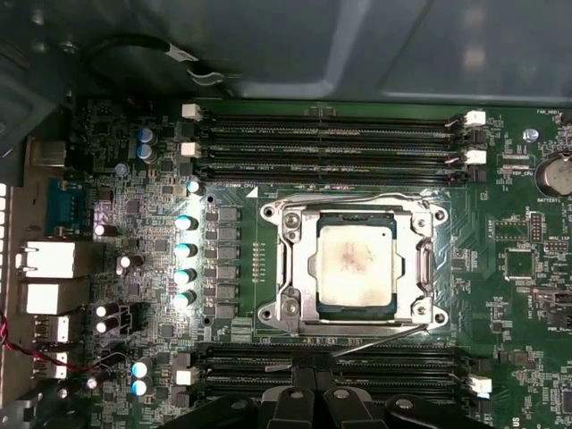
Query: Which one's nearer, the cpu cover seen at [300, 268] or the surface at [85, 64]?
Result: From the camera's viewpoint, the closer of the cpu cover seen at [300, 268] and the surface at [85, 64] is the surface at [85, 64].
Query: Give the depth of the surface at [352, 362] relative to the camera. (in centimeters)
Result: The range from the camera to the surface at [352, 362] is 18.7 cm.
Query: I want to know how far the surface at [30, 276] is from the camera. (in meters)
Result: Looking through the camera, the surface at [30, 276] is about 0.165 m away.
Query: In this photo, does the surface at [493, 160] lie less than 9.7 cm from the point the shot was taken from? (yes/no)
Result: no
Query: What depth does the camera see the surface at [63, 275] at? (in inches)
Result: The z-distance from the camera to the surface at [63, 275] is 6.4 in.
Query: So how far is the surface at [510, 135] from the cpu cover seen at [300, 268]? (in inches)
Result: Going straight from the surface at [510, 135] to the cpu cover seen at [300, 268] covers 5.5 in.
